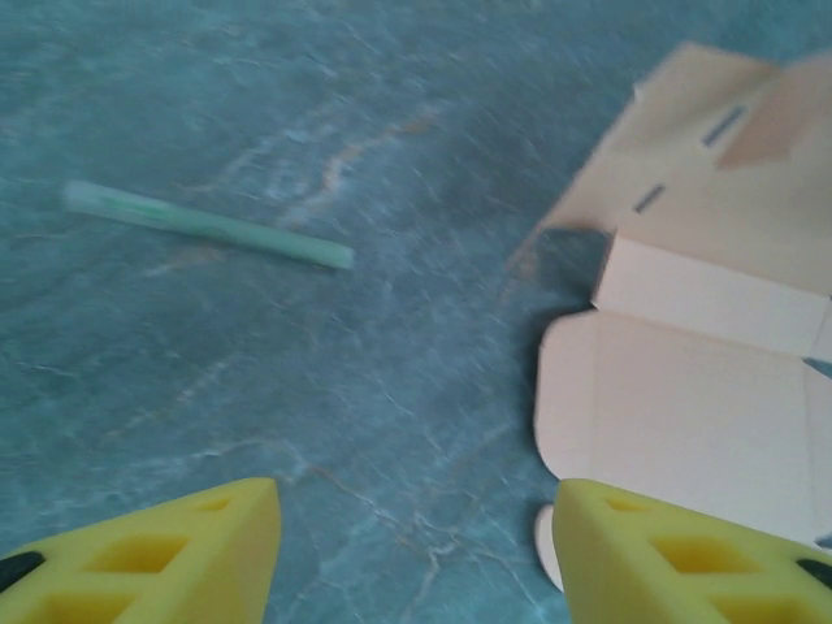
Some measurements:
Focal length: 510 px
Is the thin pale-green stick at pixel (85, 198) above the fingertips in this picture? yes
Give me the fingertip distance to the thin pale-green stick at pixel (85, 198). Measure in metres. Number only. 0.202
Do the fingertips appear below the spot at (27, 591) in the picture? no
